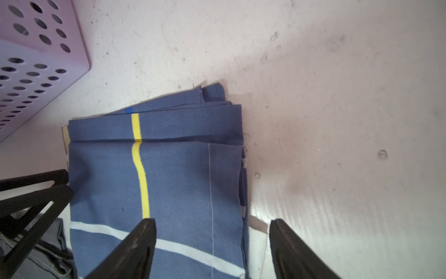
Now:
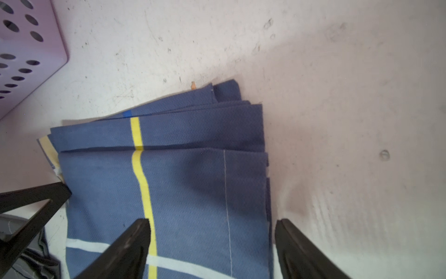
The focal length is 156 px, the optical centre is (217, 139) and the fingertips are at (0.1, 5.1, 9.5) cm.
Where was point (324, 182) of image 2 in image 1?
[327, 180]
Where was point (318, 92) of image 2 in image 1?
[320, 97]
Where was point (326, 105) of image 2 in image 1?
[328, 109]
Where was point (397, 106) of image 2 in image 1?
[393, 110]
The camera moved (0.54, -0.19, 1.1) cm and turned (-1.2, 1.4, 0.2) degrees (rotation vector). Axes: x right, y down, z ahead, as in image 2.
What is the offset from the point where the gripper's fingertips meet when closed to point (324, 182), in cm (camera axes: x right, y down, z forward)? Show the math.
In image 1: (327, 180)
Lens distortion: small
Without the rotation = (327, 180) rotated by (1.2, -1.4, -0.2) degrees = (321, 176)
Disparity in y = 176 − 182 = -6 px, too small to triangulate
Depth by eye ≈ 10.1 cm
Right of the camera ≈ 7.0 cm
Down from the camera ≈ 2.6 cm
Offset = (right, down, depth) − fingertips = (7.0, 2.6, 10.1) − (0.1, 5.1, 9.5) = (6.9, -2.5, 0.6) cm
Would closing now pinch that exact spot? no
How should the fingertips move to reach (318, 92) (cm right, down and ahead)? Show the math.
In image 1: (320, 97)
Lens distortion: small
Without the rotation = (320, 97) rotated by (1.2, -1.4, -0.2) degrees = (315, 94)
Disparity in x = 315 − 318 = -3 px, too small to triangulate
Depth by eye ≈ 9.8 cm
Right of the camera ≈ 6.4 cm
Down from the camera ≈ -2.7 cm
Offset = (right, down, depth) − fingertips = (6.4, -2.7, 9.8) − (0.1, 5.1, 9.5) = (6.3, -7.8, 0.3) cm
Would closing now pinch that exact spot? no
